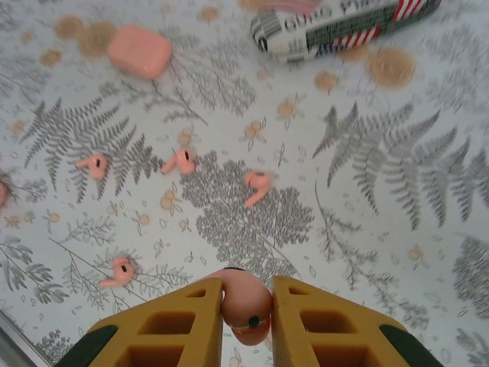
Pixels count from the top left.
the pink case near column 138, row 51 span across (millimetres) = 59
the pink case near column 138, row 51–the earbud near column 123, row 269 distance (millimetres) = 198
